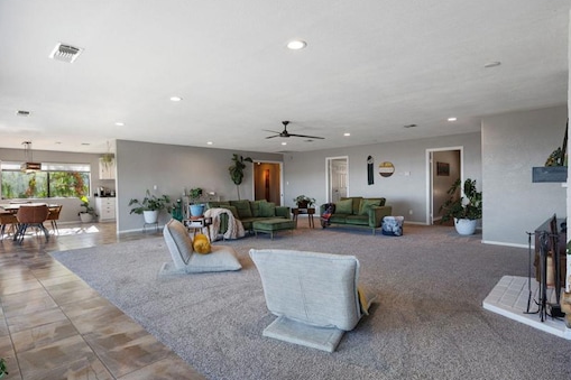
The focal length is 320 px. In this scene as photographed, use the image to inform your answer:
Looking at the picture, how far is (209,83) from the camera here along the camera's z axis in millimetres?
3991

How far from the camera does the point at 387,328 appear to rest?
8.93 ft

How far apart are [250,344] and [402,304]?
1.67m

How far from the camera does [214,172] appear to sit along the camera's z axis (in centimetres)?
1052

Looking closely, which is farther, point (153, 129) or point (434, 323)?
point (153, 129)

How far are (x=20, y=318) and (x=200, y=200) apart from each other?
722cm

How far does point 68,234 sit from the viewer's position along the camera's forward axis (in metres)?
7.90

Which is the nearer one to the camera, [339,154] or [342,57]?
[342,57]

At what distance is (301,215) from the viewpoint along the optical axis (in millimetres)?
12205

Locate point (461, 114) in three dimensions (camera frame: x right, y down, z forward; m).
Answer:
(3.27, -1.40, 6.29)

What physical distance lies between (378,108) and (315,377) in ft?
15.2

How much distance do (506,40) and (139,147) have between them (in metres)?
8.25

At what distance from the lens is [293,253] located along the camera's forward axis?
248 centimetres

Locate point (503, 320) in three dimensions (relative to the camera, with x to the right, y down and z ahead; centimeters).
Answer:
(190, 115, 295)

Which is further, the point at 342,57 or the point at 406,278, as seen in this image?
the point at 406,278

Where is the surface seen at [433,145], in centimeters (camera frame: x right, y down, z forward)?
(398, -121, 905)

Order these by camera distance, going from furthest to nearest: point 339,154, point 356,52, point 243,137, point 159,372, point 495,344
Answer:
point 339,154, point 243,137, point 356,52, point 495,344, point 159,372

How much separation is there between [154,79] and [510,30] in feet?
11.9

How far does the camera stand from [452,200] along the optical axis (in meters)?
9.42

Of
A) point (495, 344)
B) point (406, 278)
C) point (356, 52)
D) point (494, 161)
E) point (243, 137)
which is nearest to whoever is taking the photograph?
point (495, 344)

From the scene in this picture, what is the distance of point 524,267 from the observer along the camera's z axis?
476 cm

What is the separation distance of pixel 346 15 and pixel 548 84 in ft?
11.9

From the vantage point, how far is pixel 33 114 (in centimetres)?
519
